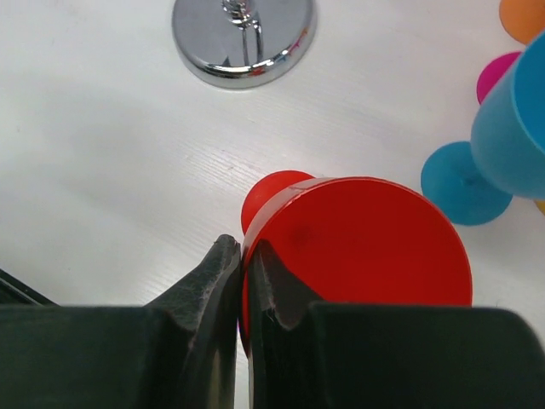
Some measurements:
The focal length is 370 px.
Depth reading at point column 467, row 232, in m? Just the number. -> 0.324
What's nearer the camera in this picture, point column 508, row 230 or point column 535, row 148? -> point column 535, row 148
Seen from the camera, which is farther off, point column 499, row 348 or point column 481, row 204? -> point column 481, row 204
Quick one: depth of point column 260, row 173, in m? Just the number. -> 0.349
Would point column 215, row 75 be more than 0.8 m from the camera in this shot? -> No.
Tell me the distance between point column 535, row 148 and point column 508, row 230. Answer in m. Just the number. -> 0.178
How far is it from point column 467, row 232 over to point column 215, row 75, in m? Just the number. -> 0.270
